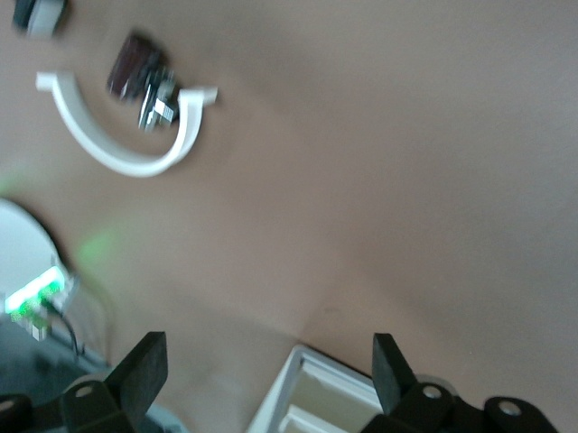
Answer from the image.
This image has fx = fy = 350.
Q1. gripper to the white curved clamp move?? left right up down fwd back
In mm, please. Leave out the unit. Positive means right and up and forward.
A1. (-157, 103, 219)

